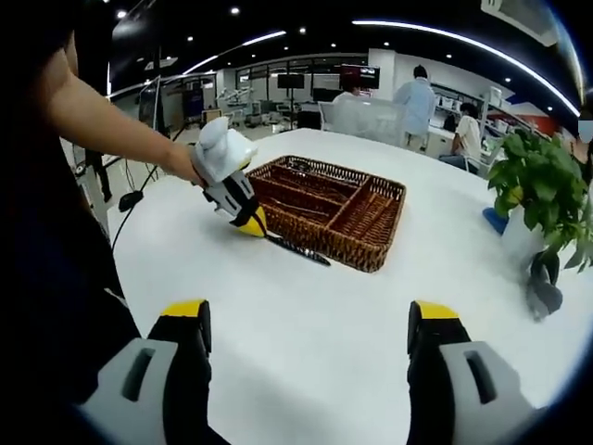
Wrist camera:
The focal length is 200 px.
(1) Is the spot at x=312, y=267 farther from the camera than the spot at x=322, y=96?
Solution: nope
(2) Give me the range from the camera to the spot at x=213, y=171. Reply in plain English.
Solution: Maybe 8.7 inches.
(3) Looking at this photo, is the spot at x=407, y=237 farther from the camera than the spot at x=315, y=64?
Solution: nope
